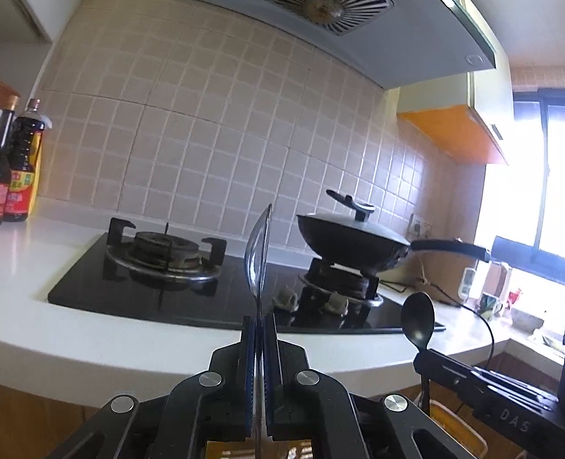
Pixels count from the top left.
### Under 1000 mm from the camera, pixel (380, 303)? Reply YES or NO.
YES.

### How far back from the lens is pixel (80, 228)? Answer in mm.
566 mm.

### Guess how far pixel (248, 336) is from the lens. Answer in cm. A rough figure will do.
Somewhere near 10 cm.

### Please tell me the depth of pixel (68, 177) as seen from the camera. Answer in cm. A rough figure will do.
Its depth is about 59 cm.

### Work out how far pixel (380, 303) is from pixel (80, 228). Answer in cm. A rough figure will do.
76 cm or so.

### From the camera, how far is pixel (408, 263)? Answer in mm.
About 1140 mm.

